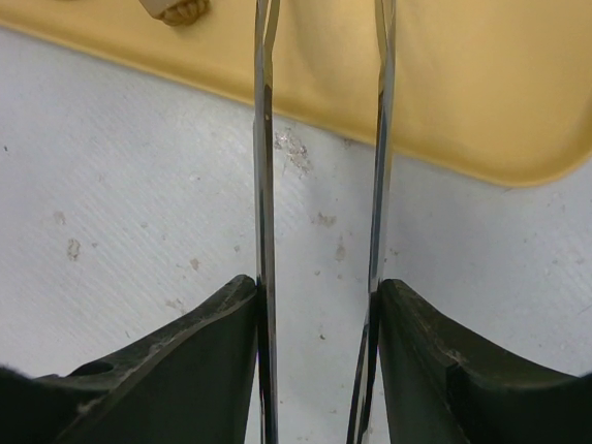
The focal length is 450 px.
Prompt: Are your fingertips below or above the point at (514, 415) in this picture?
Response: Above.

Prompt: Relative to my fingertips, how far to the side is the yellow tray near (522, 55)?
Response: 3.1 inches to the right.

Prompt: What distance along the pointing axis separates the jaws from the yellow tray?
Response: 3.2 inches.

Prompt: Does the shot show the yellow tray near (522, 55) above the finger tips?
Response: Yes.

